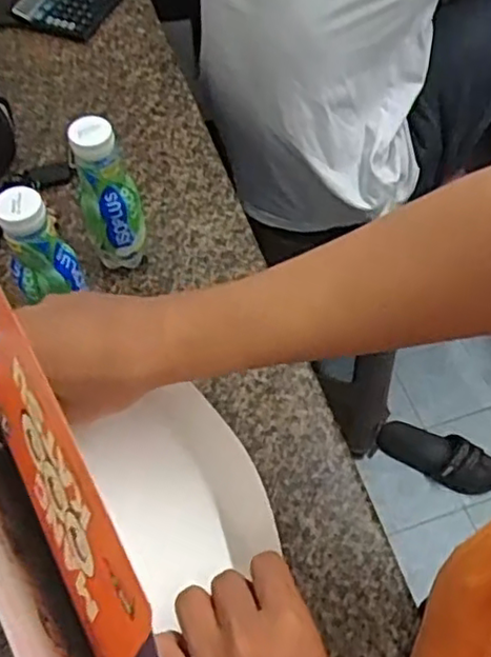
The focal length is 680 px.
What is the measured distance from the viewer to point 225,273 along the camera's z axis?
30.28 inches

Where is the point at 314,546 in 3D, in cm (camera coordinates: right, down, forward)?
(6.1, 19.1, 59.3)

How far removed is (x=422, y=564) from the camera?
1.390 m

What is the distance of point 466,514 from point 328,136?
2.964 ft

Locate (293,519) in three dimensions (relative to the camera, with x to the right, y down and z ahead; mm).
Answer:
(43, 171, 605)

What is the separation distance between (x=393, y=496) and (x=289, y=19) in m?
1.005

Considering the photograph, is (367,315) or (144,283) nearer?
(367,315)

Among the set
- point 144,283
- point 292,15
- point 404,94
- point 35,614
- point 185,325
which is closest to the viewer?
point 35,614

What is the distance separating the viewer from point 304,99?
2.969 feet

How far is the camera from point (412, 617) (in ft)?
1.850

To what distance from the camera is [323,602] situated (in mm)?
568

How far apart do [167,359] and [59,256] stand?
284 mm

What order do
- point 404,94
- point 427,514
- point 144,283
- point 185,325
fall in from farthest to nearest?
1. point 427,514
2. point 404,94
3. point 144,283
4. point 185,325

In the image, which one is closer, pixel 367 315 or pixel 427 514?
pixel 367 315

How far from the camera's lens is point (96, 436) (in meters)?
0.469

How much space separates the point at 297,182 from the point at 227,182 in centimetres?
20.7

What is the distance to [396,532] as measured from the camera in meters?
1.429

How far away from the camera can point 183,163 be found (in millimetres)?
870

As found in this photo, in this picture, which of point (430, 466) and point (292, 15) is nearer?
point (292, 15)

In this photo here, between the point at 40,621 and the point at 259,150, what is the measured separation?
31.82 inches

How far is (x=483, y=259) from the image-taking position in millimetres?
332

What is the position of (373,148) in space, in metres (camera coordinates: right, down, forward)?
(0.181, -0.253, 0.957)

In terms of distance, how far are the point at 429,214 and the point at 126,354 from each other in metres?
0.186
